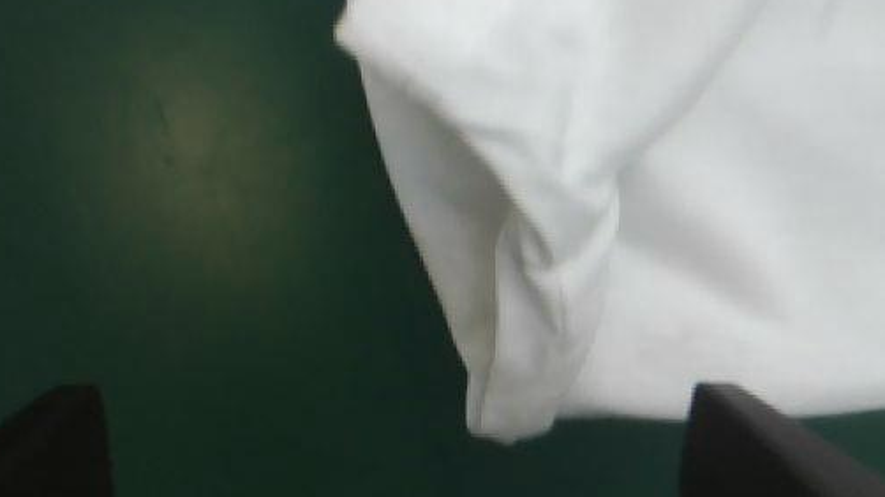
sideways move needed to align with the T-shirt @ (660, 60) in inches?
1.7 inches right
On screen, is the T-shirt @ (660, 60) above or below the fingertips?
above
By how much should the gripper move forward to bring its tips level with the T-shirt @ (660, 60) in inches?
1.6 inches
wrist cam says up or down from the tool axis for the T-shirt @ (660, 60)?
up
